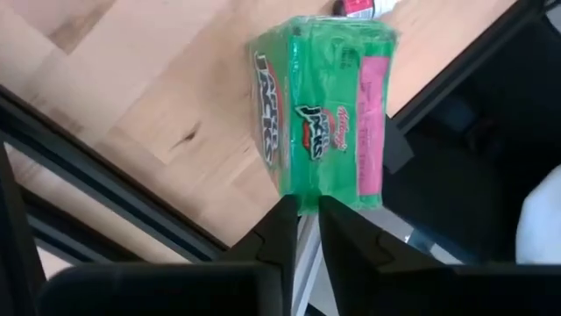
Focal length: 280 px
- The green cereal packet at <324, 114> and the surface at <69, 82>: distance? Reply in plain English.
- Taking depth into account, the green cereal packet at <324, 114> and the surface at <69, 82> are 18.5 cm apart.
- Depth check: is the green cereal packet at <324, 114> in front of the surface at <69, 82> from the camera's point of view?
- yes
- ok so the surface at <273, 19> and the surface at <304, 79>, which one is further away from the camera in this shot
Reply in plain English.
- Comparing how far the surface at <273, 19> and the surface at <304, 79> are from the camera, the farther is the surface at <273, 19>.
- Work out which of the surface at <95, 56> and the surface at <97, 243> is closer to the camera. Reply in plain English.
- Between the surface at <95, 56> and the surface at <97, 243>, the one that comes first in depth is the surface at <95, 56>.
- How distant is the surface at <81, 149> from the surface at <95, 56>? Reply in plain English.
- From the surface at <95, 56> to the surface at <81, 149> it is 6.5 cm.
